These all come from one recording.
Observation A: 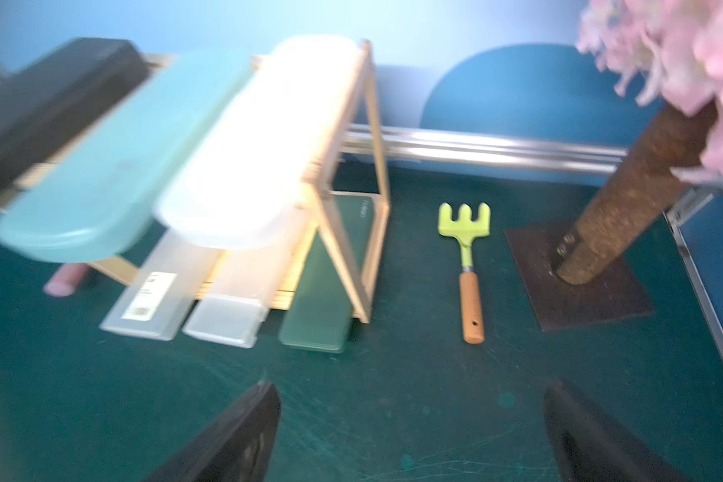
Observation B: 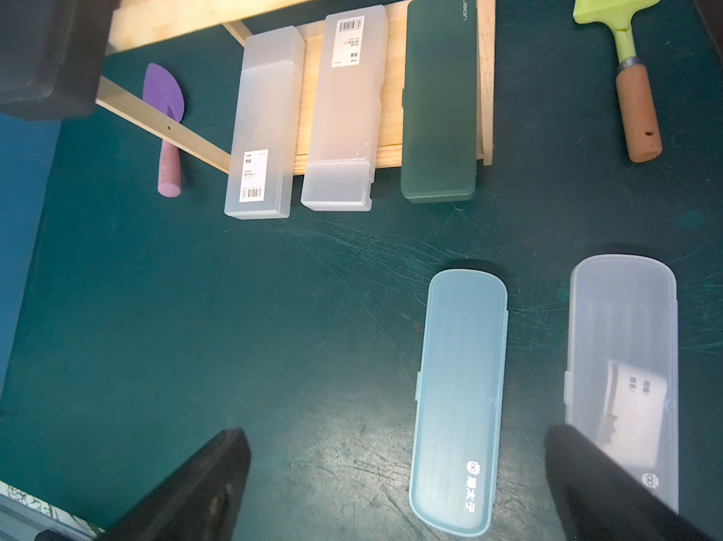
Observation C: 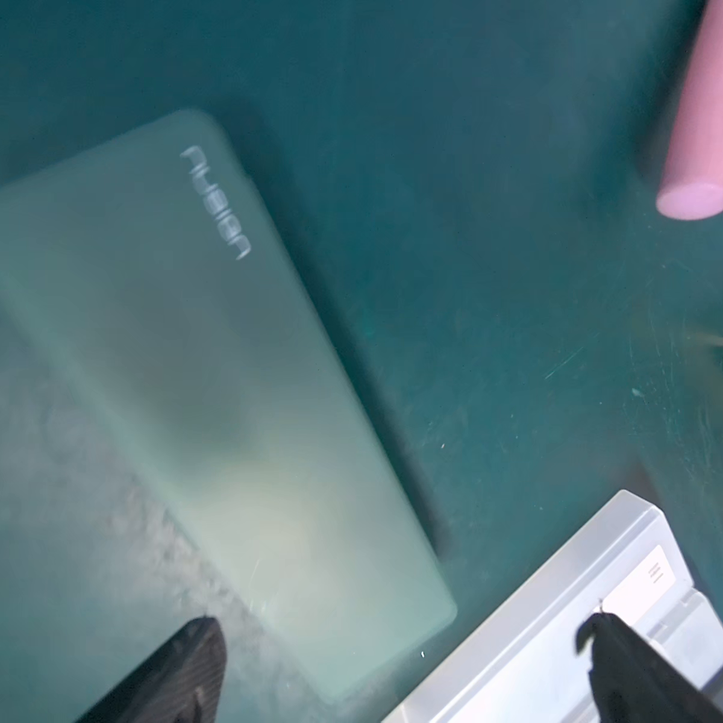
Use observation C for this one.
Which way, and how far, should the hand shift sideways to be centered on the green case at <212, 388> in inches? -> 2.4 inches to the left
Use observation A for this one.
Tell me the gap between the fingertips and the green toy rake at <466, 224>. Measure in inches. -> 13.7 inches
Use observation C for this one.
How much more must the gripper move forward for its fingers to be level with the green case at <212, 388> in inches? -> 2.0 inches
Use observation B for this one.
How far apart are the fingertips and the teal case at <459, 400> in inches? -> 8.5 inches
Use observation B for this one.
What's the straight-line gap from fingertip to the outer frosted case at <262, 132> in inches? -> 14.3 inches
